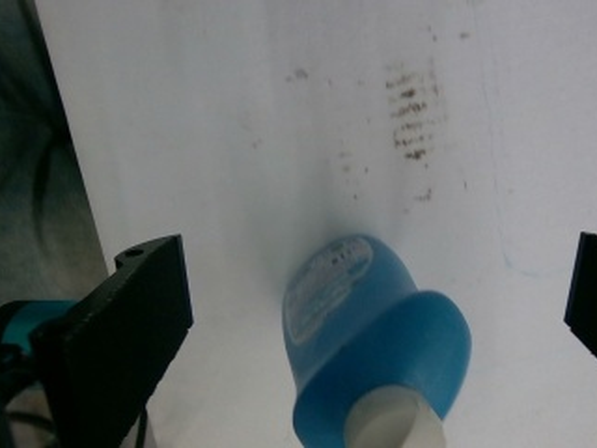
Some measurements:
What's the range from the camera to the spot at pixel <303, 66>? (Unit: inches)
11.5in
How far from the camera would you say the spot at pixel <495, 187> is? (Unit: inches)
12.3in
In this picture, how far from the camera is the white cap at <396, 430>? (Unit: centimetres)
13.4cm
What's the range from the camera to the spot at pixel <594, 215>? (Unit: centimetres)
31.9cm
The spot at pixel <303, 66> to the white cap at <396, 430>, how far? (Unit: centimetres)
24.3cm
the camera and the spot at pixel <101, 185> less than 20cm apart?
no
